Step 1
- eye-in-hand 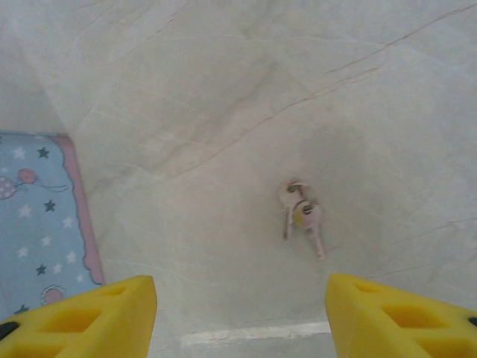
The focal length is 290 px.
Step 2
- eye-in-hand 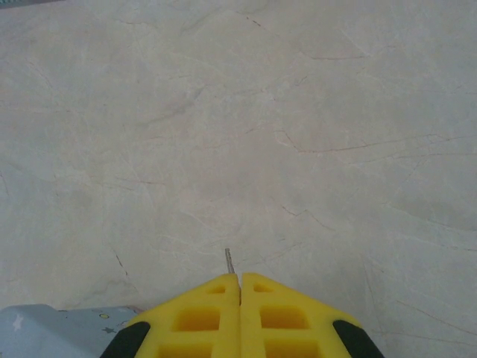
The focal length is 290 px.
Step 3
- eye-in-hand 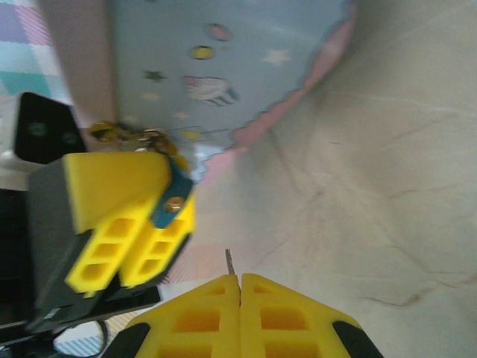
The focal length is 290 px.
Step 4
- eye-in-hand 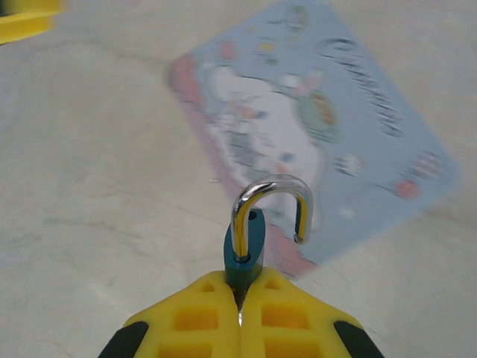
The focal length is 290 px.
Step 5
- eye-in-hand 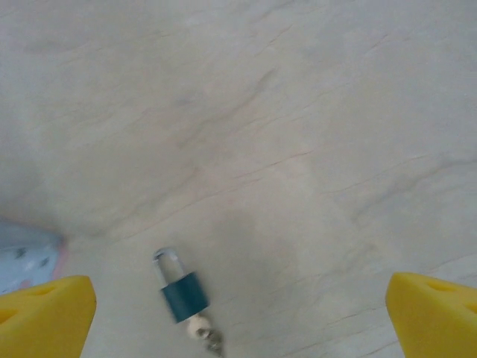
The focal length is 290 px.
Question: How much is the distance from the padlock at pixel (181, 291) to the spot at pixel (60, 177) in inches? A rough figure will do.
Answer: 5 inches

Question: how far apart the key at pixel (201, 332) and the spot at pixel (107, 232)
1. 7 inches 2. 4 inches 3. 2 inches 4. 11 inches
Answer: 2

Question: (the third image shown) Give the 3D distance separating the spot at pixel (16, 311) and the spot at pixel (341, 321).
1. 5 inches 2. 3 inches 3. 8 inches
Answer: 1

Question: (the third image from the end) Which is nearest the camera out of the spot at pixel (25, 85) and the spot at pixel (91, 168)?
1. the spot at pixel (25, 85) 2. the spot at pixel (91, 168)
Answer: 2

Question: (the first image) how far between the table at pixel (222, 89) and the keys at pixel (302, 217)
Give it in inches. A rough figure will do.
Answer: 3 inches

